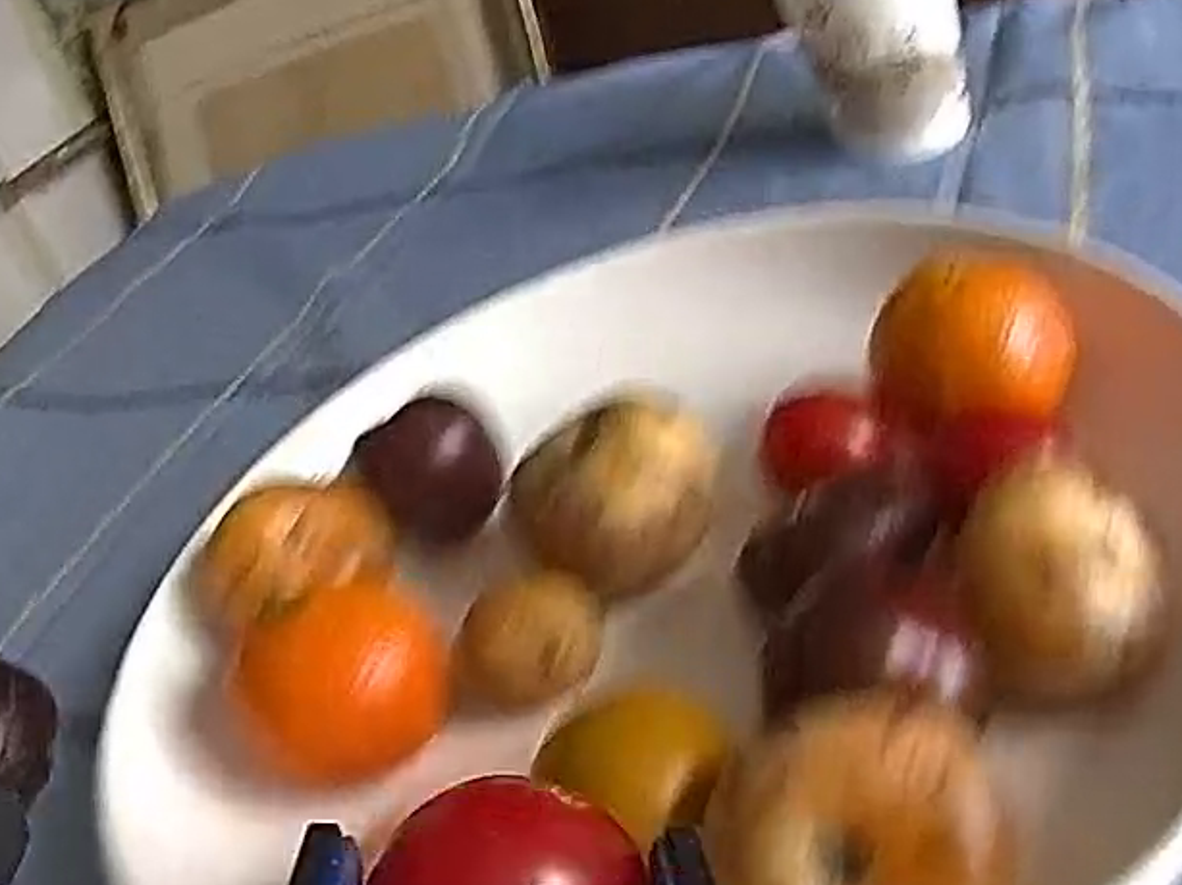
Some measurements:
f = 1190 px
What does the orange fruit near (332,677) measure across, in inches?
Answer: It's about 1.8 in across.
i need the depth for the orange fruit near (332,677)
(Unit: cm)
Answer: Around 23.4 cm.
